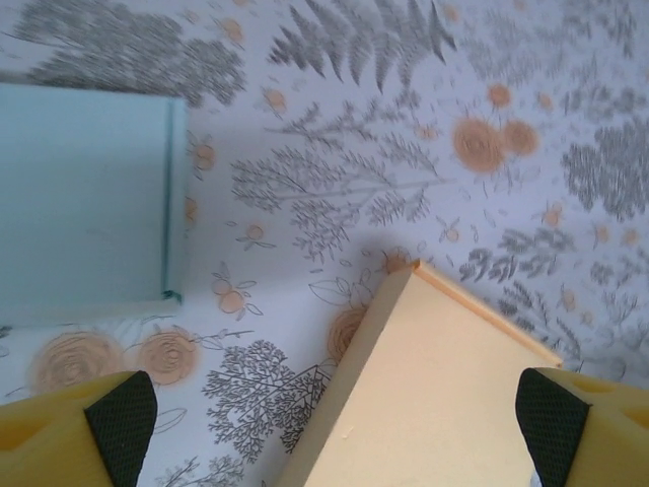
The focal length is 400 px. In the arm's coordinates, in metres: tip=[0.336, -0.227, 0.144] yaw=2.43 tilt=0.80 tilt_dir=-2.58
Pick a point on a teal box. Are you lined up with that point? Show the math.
Teal box: pixel (93, 164)
Where the gripper would land if lowered straight down: (264, 378)
Gap right in the image ≈ -0.086 m
Gap up in the image ≈ 0.094 m
Image right, in the arm's axes = (cos(yaw), sin(yaw)) = (cos(2.43), sin(2.43)) = (-0.757, 0.653)
Image up, in the arm's axes = (-sin(yaw), cos(yaw)) = (-0.653, -0.757)
Move = gap right × image right + gap up × image up = -0.086 × (-0.757, 0.653) + 0.094 × (-0.653, -0.757) = (0.004, -0.127) m
Goal = tip + move = (0.336, -0.227) + (0.004, -0.127) = (0.340, -0.354) m
Distance to move = √(0.004² + (-0.127)²) = 0.127 m
Lined up (within 0.02 m)? 0.127 ≥ 0.02, so no
